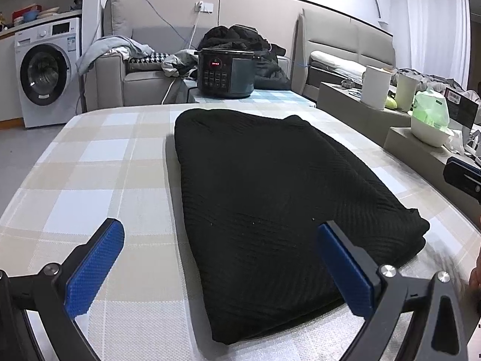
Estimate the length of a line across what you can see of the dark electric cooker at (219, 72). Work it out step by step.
Physical span ≈ 27.4 cm
Edge pixels: (197, 71), (254, 76)
Span in pixels = √((254 - 197)² + (76 - 71)²) = 57 px
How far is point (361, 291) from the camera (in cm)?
6.3
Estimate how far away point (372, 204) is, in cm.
22.8
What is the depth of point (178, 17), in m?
2.11
